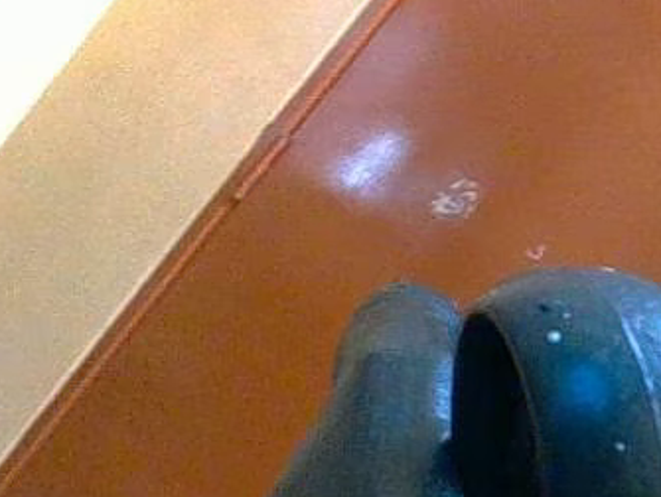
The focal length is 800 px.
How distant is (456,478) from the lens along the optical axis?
61mm

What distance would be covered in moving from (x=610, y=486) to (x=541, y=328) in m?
0.01

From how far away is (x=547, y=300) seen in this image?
61mm

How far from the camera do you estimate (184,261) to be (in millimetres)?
1097

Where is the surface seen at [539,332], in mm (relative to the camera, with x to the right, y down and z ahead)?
(16, 6, 59)

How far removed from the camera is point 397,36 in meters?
1.04

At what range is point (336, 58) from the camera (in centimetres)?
107.7

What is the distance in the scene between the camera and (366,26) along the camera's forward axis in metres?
1.07

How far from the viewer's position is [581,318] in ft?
0.19

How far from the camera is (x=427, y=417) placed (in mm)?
65

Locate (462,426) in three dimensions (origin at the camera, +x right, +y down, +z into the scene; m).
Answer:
(0.011, 0.014, 0.064)

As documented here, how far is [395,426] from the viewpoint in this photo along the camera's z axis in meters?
0.06

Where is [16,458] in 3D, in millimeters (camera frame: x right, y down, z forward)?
(-421, 286, 1147)
